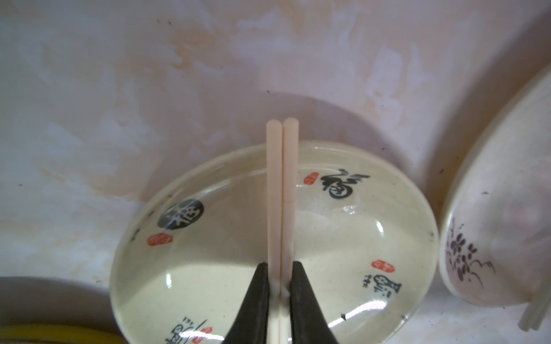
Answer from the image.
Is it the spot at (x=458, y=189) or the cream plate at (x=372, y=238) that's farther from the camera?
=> The cream plate at (x=372, y=238).
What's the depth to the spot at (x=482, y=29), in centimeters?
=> 7.2 centimeters.
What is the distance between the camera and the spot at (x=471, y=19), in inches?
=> 2.7 inches.
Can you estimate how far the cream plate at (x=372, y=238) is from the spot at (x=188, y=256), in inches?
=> 3.6 inches.
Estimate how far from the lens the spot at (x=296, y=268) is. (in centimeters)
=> 8.9 centimeters.
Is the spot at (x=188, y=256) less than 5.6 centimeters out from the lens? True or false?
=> False.
